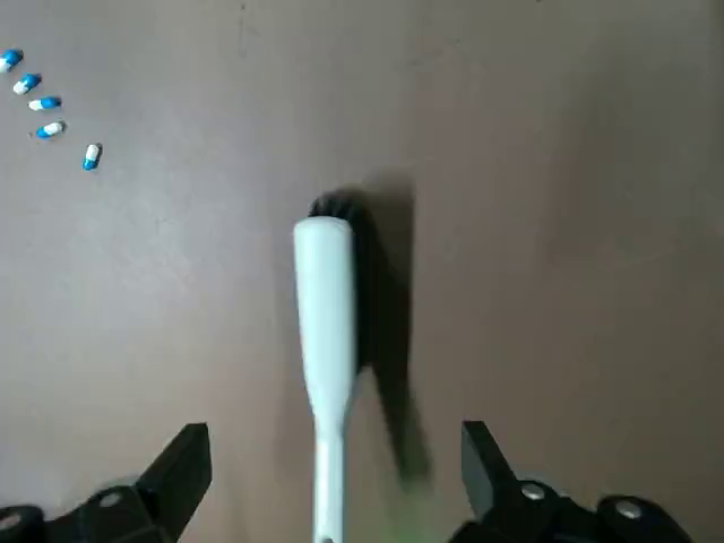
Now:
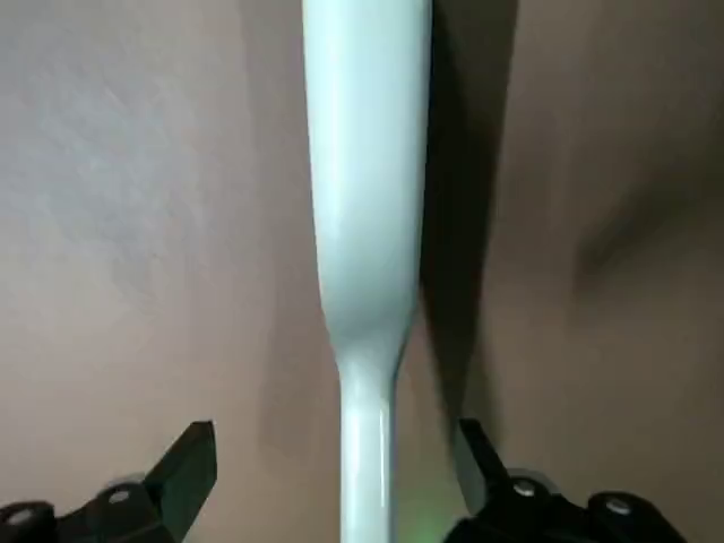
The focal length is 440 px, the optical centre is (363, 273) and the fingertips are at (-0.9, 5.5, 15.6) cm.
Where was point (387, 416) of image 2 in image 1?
[341, 447]
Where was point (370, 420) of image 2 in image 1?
[331, 449]
